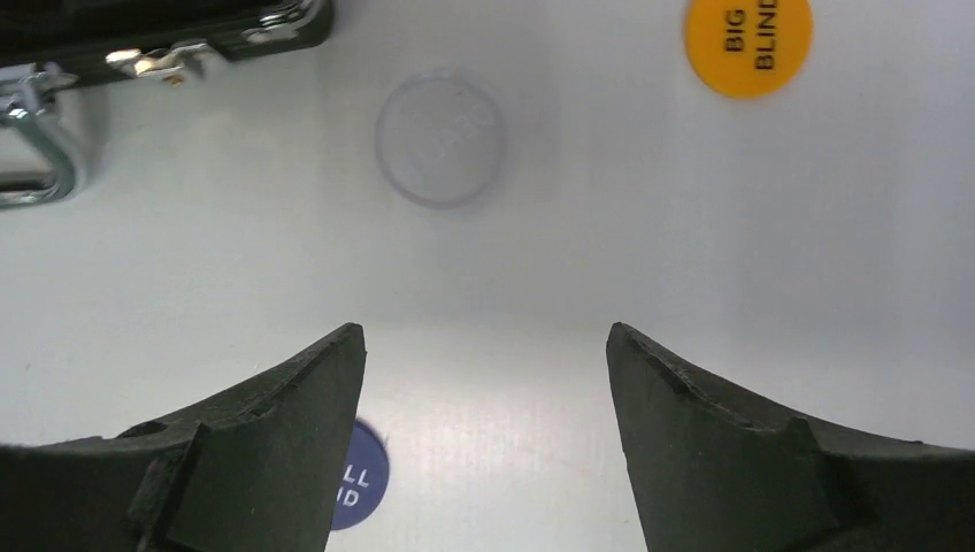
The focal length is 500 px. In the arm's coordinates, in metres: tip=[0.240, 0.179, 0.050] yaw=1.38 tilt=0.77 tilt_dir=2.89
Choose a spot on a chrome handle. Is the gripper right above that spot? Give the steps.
Chrome handle: at (29, 85)
Going straight down, the gripper lands at: (480, 305)
Error right in the image ≈ -0.134 m
Error up in the image ≈ 0.072 m
Image right, in the arm's axes = (cos(yaw), sin(yaw)) = (cos(1.38), sin(1.38)) = (0.190, 0.982)
Image up, in the arm's axes = (-sin(yaw), cos(yaw)) = (-0.982, 0.190)
Move = error right × image right + error up × image up = -0.134 × (0.190, 0.982) + 0.072 × (-0.982, 0.190) = (-0.096, -0.118) m
Goal = tip + move = (0.240, 0.179) + (-0.096, -0.118) = (0.144, 0.061) m
Length of the move = √((-0.096)² + (-0.118)²) = 0.152 m
Lined up (within 0.02 m)? 0.152 ≥ 0.02, so no
